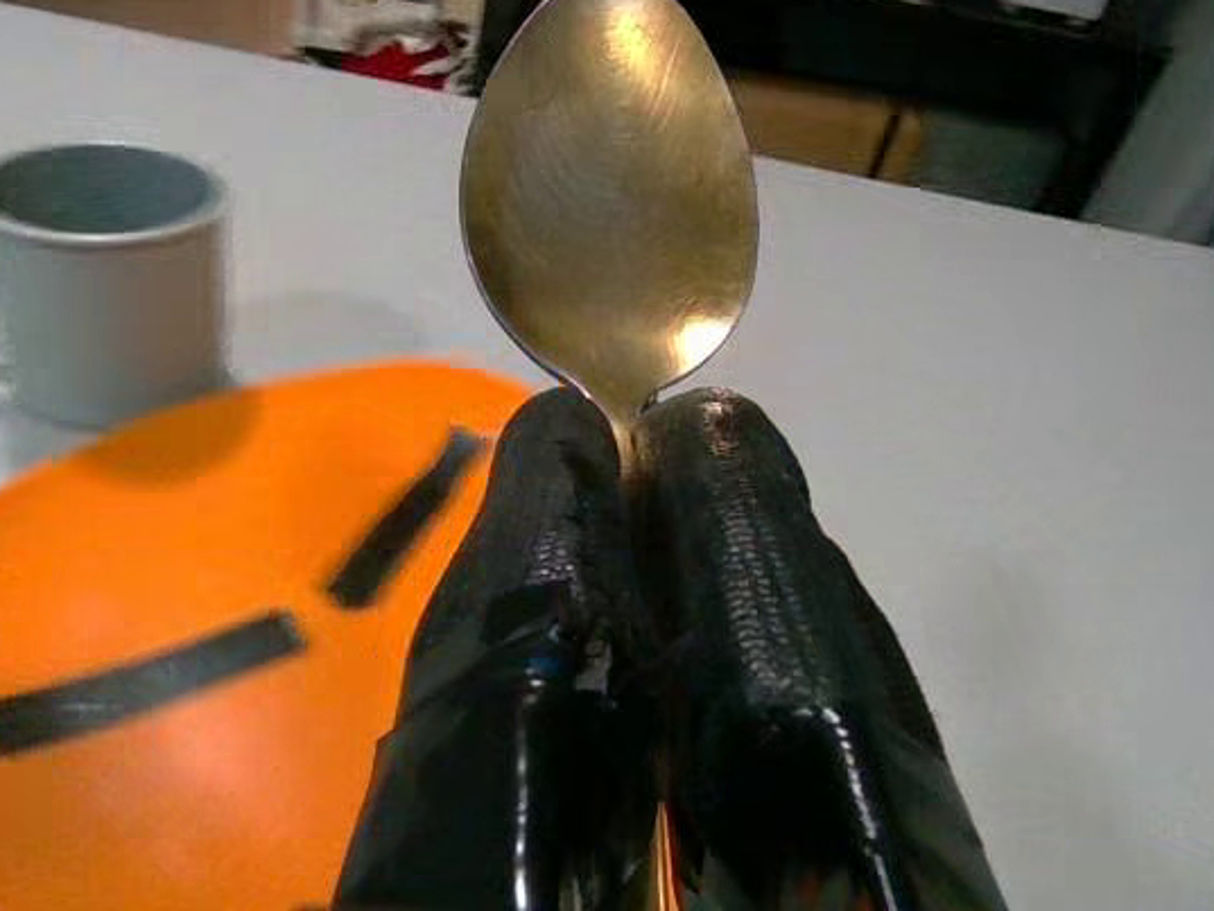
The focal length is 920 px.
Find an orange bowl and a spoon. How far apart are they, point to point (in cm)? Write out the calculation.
Orange bowl: at (204, 521), depth: about 28.6 cm
Spoon: at (611, 215), depth: about 11.8 cm
Gap in the image plane: about 13.6 cm
Depth gap = 28.6 - 11.8 = 16.8 cm
Distance = sqrt(gap in the image plane^2 + depth gap^2) = sqrt(13.6^2 + 16.8^2) = 21.6 cm
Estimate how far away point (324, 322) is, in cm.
40.0
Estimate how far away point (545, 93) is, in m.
0.120
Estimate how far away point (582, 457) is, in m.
0.079
